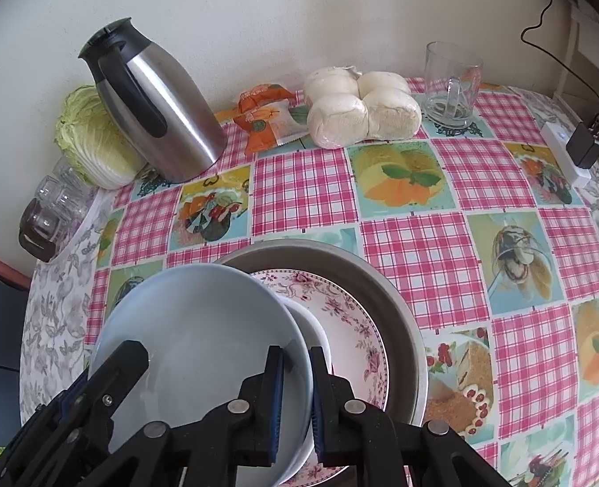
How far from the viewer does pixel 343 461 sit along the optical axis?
2.25 inches

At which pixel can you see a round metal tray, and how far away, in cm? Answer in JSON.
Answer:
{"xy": [391, 298], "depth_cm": 19.4}

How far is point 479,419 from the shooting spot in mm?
173

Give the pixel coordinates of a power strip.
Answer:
[568, 152]

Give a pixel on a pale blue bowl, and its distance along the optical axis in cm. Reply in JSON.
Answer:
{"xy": [201, 325], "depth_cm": 13.6}

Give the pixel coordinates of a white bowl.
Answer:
[315,329]

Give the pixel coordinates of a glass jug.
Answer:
(453, 86)

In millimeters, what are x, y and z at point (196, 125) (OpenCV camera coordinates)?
(-144, -174, 344)

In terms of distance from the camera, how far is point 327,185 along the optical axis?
323mm

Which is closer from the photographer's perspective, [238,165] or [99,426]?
[99,426]

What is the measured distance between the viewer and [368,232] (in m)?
0.29

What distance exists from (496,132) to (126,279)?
0.60 m

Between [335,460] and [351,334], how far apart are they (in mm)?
152

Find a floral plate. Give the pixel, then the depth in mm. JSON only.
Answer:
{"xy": [356, 320], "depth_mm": 202}

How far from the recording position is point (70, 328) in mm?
327

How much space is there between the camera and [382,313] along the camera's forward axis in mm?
192

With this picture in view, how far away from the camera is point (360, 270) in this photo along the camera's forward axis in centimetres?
21.2

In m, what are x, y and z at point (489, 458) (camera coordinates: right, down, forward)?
(0.188, 0.193, 0.149)

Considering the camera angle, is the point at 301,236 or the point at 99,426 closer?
the point at 99,426

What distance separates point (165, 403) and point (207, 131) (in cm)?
36.1

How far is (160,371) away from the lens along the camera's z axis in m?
0.13

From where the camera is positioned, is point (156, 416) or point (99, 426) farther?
point (156, 416)

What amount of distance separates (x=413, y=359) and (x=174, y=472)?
16.6 centimetres
